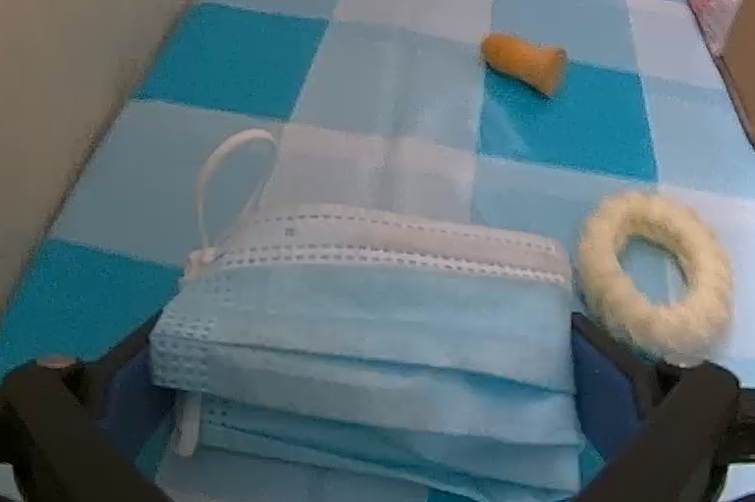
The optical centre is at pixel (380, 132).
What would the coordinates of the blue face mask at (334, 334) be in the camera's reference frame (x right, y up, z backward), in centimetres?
(-0.6, -3.1, -11.8)

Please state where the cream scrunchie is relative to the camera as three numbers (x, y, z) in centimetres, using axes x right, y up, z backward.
(7.0, -4.2, -15.4)

